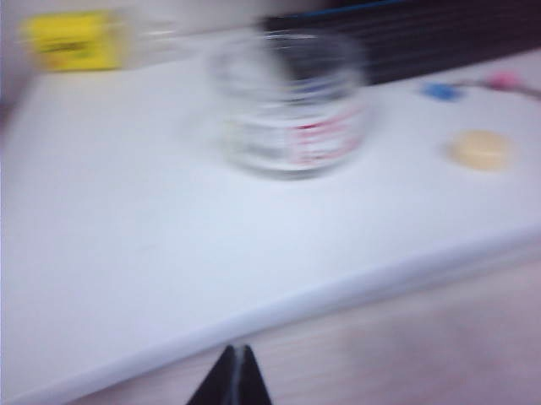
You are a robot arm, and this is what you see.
Query: What's the extra depth of the point at column 147, row 231 beyond the point at column 62, row 353 in centimeters?
Result: 5.6
Query: which one is more distant the point at column 268, row 17 or the point at column 489, row 237
Result: point at column 268, row 17
Query: What's the z-distance of the point at column 496, row 348 from the camera in centimeters?
Result: 21.9
